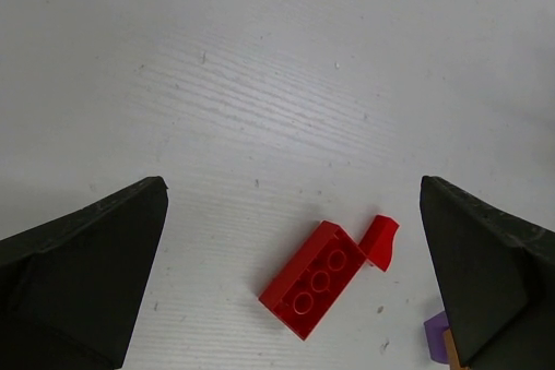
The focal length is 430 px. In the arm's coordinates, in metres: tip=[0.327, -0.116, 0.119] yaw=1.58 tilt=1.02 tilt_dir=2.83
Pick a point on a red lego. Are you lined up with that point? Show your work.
Red lego: at (307, 286)
Going straight down, the gripper lands at: (210, 177)
Error right in the picture ≈ 0.054 m
Error up in the picture ≈ -0.067 m
Picture right, in the arm's axes = (cos(yaw), sin(yaw)) = (cos(1.58), sin(1.58)) = (-0.009, 1.000)
Picture up, in the arm's axes = (-sin(yaw), cos(yaw)) = (-1.000, -0.009)
Move = error right × picture right + error up × picture up = 0.054 × (-0.009, 1.000) + (-0.067) × (-1.000, -0.009) = (0.067, 0.055) m
Target = tip + move = (0.327, -0.116) + (0.067, 0.055) = (0.394, -0.061) m
Length of the move = √(0.067² + 0.055²) = 0.087 m
Lined up (within 0.02 m)? 0.087 ≥ 0.02, so no
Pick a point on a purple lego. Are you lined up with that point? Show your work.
Purple lego: at (436, 324)
Going straight down, the gripper lands at: (210, 177)
Error right in the picture ≈ 0.168 m
Error up in the picture ≈ -0.115 m
Picture right, in the arm's axes = (cos(yaw), sin(yaw)) = (cos(1.58), sin(1.58)) = (-0.009, 1.000)
Picture up, in the arm's axes = (-sin(yaw), cos(yaw)) = (-1.000, -0.009)
Move = error right × picture right + error up × picture up = 0.168 × (-0.009, 1.000) + (-0.115) × (-1.000, -0.009) = (0.113, 0.169) m
Target = tip + move = (0.327, -0.116) + (0.113, 0.169) = (0.440, 0.053) m
Length of the move = √(0.113² + 0.169²) = 0.203 m
Lined up (within 0.02 m)? 0.203 ≥ 0.02, so no
